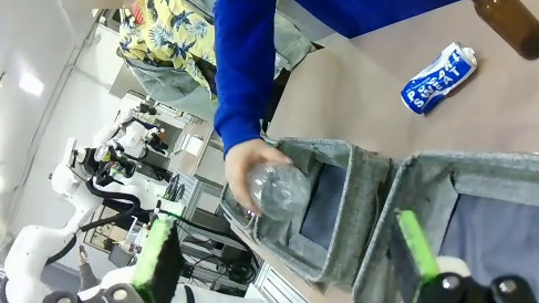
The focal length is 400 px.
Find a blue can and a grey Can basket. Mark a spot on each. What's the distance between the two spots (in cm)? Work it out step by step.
Blue can: at (455, 63), depth: about 54.3 cm
Grey Can basket: at (433, 181), depth: about 50.5 cm
Gap across the image: about 17.3 cm
Depth gap = 54.3 - 50.5 = 3.8 cm
Straight-line distance = sqrt(gap across the image^2 + depth gap^2) = sqrt(17.3^2 + 3.8^2) = 17.7 cm
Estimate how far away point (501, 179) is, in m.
0.421
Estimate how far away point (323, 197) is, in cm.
79.4
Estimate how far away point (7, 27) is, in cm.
292.2
